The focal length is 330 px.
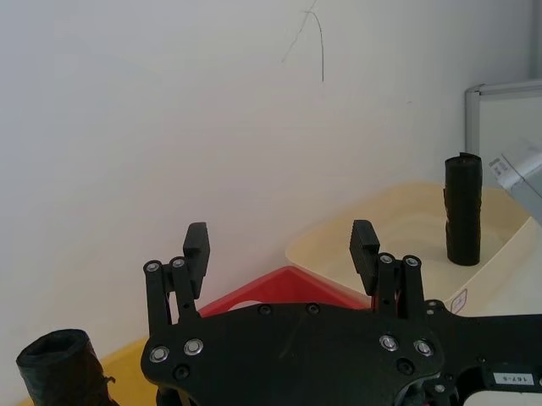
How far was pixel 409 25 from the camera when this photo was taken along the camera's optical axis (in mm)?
605

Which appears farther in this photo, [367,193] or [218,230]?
[367,193]

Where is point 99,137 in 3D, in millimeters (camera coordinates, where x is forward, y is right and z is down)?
(336, -173, -68)

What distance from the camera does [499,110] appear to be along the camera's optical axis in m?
0.781

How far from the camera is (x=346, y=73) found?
1.729ft

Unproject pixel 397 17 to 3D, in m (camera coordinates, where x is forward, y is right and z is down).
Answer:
(0.580, 0.224, -0.329)

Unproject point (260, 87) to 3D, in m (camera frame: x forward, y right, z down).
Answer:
(0.435, -0.013, -0.153)

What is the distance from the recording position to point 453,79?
2.458 feet

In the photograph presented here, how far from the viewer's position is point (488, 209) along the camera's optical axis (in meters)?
0.574

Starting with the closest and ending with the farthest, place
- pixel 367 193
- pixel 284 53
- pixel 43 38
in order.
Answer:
pixel 43 38 < pixel 284 53 < pixel 367 193

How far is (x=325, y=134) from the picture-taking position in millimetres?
527

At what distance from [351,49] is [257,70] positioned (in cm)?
18.7

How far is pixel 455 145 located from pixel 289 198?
0.535 m

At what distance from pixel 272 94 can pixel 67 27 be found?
239 millimetres

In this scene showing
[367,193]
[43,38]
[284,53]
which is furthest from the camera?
[367,193]

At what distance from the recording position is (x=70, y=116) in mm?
319

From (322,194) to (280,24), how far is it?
262 mm

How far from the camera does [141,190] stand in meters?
0.377

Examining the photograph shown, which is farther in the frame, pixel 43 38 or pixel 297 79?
pixel 297 79

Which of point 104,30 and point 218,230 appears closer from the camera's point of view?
point 104,30

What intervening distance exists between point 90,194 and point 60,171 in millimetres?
36

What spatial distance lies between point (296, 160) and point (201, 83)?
0.185 meters

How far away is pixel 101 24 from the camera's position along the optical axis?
0.315m
